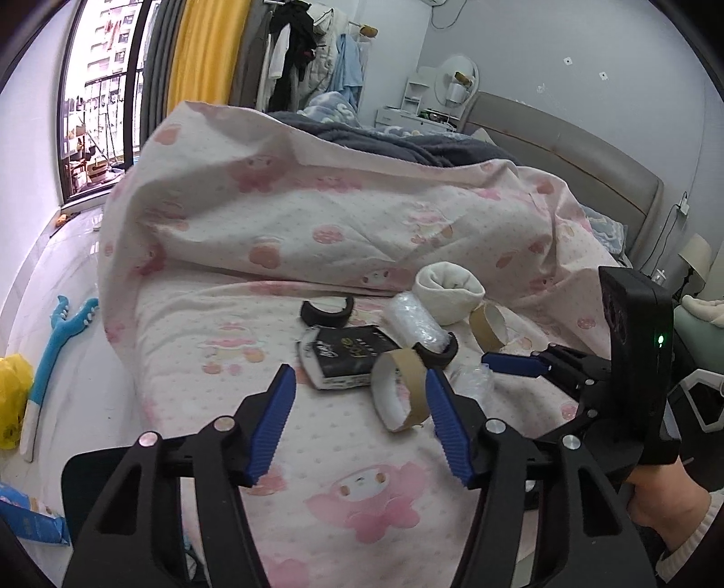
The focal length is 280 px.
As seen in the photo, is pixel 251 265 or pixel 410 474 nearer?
pixel 410 474

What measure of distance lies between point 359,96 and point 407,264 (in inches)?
78.37

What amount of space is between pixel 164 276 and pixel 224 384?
175 mm

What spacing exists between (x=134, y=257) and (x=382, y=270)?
0.27 m

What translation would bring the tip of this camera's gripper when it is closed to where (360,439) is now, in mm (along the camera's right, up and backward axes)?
(1, -54, -30)

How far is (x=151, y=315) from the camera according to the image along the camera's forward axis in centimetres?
21.3

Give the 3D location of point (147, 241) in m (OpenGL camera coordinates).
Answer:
(-0.230, 0.063, -0.233)

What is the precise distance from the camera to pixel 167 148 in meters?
0.20

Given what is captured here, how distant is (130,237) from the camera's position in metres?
0.21

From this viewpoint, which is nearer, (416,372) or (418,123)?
(416,372)

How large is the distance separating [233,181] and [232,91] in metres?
1.74

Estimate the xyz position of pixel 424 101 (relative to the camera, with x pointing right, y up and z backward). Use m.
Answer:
(0.575, 1.777, -1.992)

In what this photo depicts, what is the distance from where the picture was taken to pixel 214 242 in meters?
0.24

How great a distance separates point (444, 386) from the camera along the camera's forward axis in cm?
10.3

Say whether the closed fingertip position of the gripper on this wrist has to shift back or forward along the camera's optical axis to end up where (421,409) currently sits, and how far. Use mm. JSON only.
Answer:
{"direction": "forward", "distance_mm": 20}

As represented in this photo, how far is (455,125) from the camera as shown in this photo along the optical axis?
70.63 inches

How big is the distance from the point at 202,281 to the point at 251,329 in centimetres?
9.4

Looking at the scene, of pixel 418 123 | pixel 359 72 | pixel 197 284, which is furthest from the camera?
pixel 418 123

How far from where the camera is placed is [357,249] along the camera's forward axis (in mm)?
267

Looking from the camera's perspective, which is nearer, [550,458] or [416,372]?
[550,458]

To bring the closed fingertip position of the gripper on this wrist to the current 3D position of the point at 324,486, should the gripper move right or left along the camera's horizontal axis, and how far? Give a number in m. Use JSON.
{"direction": "left", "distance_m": 0.020}

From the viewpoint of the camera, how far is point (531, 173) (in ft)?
1.17

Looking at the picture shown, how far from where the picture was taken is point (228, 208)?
0.855ft

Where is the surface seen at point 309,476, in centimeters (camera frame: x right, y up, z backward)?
(-2.9, -10.1, -13.5)

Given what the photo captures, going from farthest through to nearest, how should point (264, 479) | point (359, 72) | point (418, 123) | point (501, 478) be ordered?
point (418, 123)
point (359, 72)
point (264, 479)
point (501, 478)

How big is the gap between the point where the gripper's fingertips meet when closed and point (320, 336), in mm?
83
